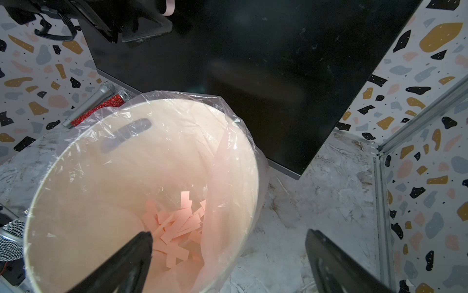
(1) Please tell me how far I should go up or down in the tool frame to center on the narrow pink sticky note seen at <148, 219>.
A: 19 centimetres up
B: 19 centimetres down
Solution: B
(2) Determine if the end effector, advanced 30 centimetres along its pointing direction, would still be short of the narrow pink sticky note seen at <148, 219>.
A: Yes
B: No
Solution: B
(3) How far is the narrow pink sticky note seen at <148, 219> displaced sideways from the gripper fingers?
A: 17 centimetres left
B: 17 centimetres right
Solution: A
